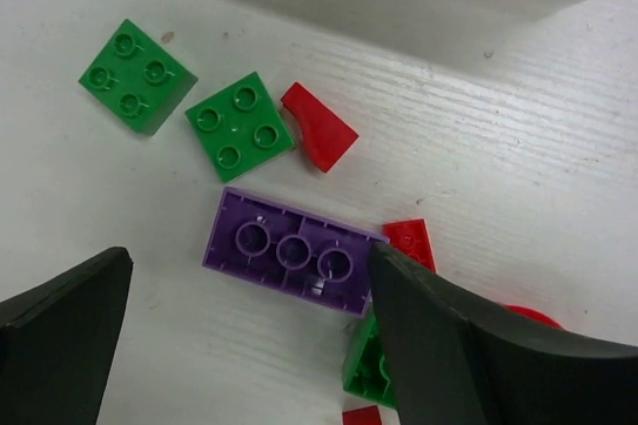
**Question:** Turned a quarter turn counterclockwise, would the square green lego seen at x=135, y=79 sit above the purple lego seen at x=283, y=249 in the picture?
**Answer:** No.

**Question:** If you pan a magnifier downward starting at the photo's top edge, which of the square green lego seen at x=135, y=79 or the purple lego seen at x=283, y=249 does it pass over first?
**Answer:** The square green lego.

